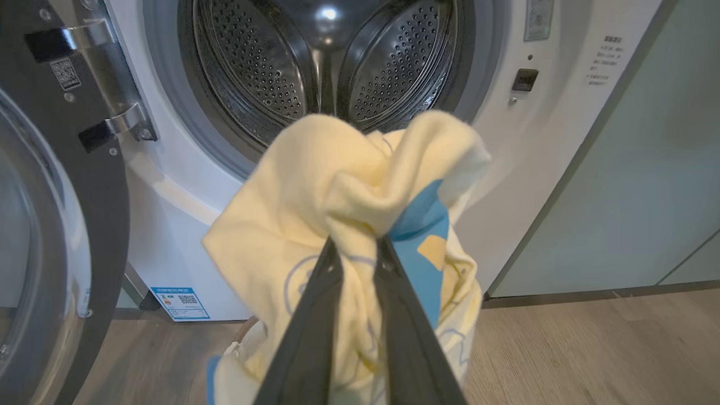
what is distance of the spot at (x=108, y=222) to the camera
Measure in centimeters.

Roughly 25.4 centimeters.

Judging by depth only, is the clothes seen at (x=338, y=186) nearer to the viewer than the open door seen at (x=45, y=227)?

Yep.

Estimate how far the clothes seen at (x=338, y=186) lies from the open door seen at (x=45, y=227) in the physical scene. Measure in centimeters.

Around 20.5 centimeters, point to point.

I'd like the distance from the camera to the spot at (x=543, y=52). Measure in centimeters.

26.7 centimeters or so.

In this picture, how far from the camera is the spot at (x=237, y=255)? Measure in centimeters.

It's about 11.1 centimeters away.

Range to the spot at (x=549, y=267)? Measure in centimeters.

Roughly 49.4 centimeters from the viewpoint.

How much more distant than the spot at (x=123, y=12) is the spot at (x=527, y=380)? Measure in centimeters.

The gap is 28.9 centimeters.

